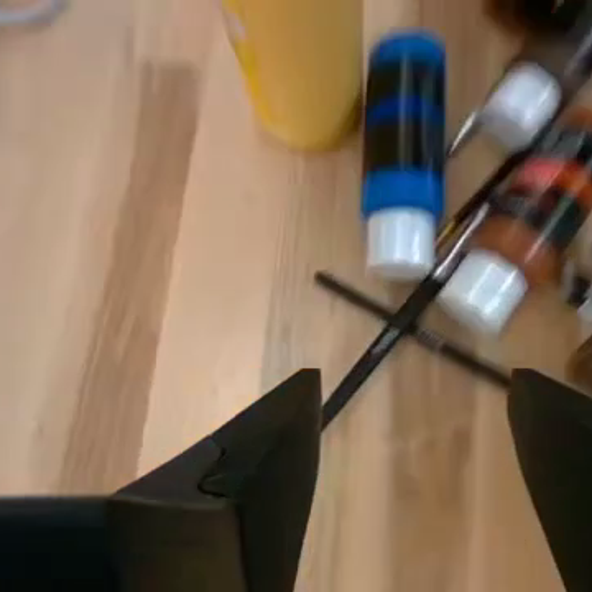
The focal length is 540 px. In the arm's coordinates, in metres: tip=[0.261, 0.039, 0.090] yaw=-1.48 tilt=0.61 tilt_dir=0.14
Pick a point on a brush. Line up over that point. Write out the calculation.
Brush: pixel (407, 321)
Where the gripper would land: (406, 417)
Gap right in the picture: about 0.000 m
Gap up in the picture: about 0.037 m
Picture right, in the arm's axes = (cos(yaw), sin(yaw)) = (cos(-1.48), sin(-1.48)) = (0.091, -0.996)
Picture up, in the arm's axes = (-sin(yaw), cos(yaw)) = (0.996, 0.091)
Move = gap right * picture right + gap up * picture up = 0.000 * (0.091, -0.996) + 0.037 * (0.996, 0.091) = (0.037, 0.003) m
Goal = tip + move = (0.261, 0.039) + (0.037, 0.003) = (0.298, 0.042) m
Length of the move = sqrt(0.037^2 + 0.003^2) = 0.037 m
Lined up to begin with (within 0.02 m)? 0.037 >= 0.02, so no
